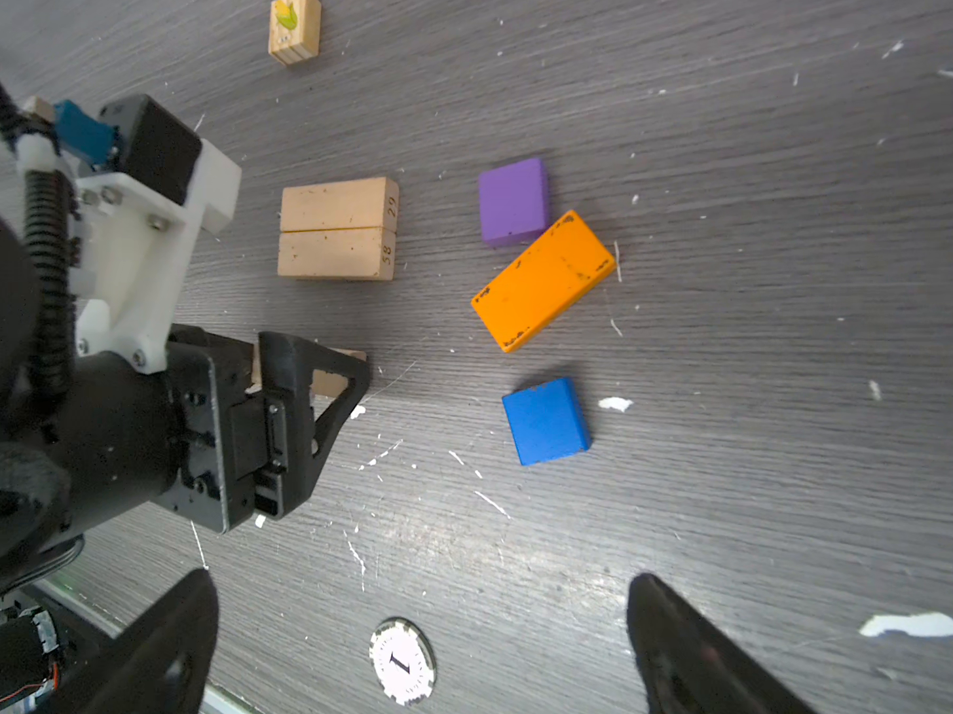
(1) Relative to the blue cube near (547, 420), how far left/right, up/down and forward/back is the purple cube near (514, 203), using the camera's directions?
Options: left: 0 inches, down: 4 inches and forward: 0 inches | left: 0 inches, up: 4 inches and forward: 0 inches
Solution: left: 0 inches, up: 4 inches and forward: 0 inches
(2) Which way along the image's horizontal axis does the white round token near (403, 659) need to go to meet the blue cube near (547, 420)? Reply with left or right.
Options: right | left
Solution: right
(3) do the fingertips undershoot the white round token near (403, 659) when the gripper goes 2 inches forward?
Options: Yes | No
Solution: Yes
(4) Moving the gripper 7 inches ahead, are its fingertips carried past the orange brick near (543, 279)?
Options: No | Yes
Solution: Yes
(5) If the fingertips moved straight toward the small picture block near (295, 26) and could travel 30 inches, would they fall short of it?
Options: No | Yes
Solution: No
(6) State whether the gripper appears to the left or right of the orange brick near (543, 279) in the photo.
Options: right | left
Solution: left
